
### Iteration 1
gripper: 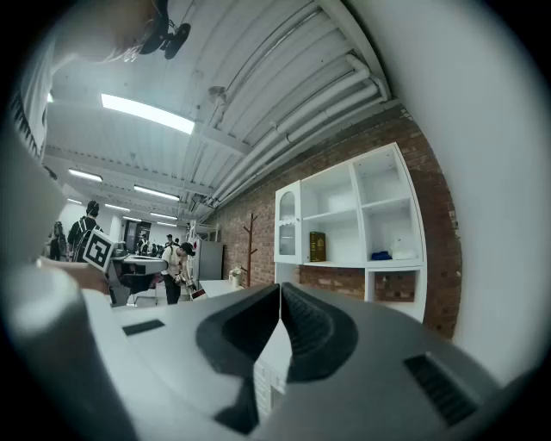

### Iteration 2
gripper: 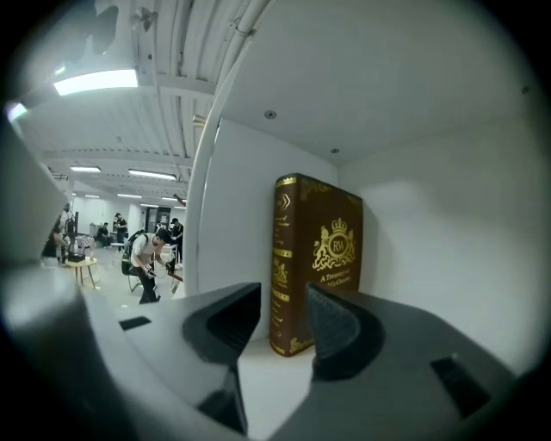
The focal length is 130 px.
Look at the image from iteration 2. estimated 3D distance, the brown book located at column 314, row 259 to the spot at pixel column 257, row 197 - 0.1 m
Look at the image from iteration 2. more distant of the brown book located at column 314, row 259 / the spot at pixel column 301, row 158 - the spot at pixel column 301, row 158
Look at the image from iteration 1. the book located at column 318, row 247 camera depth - 0.9 m
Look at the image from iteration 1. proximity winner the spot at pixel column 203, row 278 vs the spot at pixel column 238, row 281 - the spot at pixel column 238, row 281
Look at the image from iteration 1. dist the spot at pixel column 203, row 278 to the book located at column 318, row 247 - 2.5 m
